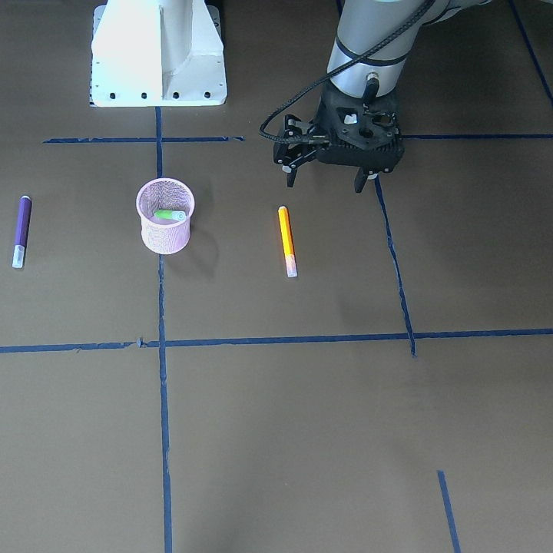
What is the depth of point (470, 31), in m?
1.149
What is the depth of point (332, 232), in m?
0.932
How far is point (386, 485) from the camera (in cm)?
76.1
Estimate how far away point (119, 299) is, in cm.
86.1
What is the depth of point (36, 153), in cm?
97.0
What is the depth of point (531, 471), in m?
0.779
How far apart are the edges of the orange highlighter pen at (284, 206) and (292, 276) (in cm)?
13.2
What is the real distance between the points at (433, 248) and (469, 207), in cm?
11.9
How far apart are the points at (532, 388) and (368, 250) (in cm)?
33.2
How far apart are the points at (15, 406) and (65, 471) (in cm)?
12.3
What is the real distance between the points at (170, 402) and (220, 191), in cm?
38.9
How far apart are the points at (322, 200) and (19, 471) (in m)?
0.668
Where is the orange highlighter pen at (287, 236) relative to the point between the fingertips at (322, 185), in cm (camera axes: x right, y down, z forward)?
-1.5, 5.4, 19.4
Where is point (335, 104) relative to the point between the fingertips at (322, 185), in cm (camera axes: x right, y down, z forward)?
-2.5, -5.6, -16.4
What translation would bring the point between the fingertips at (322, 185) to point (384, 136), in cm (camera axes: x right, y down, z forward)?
1.8, -1.6, -18.7
